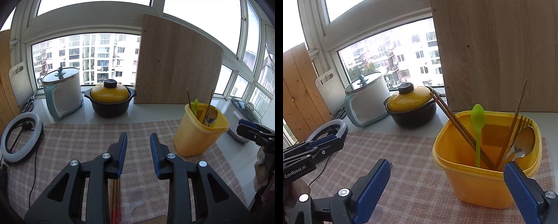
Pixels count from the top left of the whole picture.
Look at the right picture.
| closer: the green spoon at pixel (x=478, y=118) or the fork at pixel (x=524, y=121) | fork |
| farther target (the big wooden board at pixel (x=519, y=48), the metal spoon at pixel (x=524, y=141)) | big wooden board |
| farther item, point (x=479, y=162) vs point (x=440, y=161) | point (x=479, y=162) |
